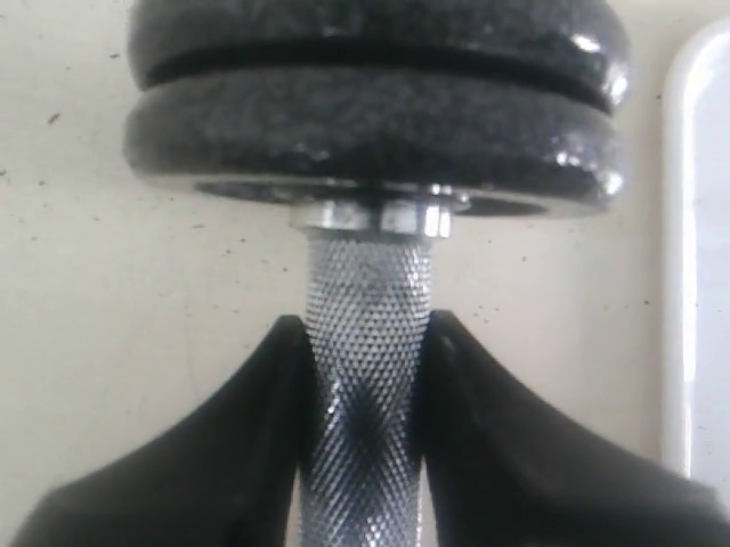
Along the camera's viewing axis, the point at (276, 270) is 164 millimetres out.
As for the point at (476, 298) and the point at (38, 284), the farther away is the point at (476, 298).
The 3D distance between the point at (345, 370) and the point at (38, 284) comes to 91 millimetres.
Of the point at (682, 323) and the point at (338, 419), the one farther from the camera is the point at (682, 323).
The point at (345, 370) has a depth from the camera of 102 millimetres.
The z-distance from the camera to the point at (689, 188) is 207 millimetres.
A straight line from the point at (276, 270) to the point at (476, 298) would be 65 millimetres long.
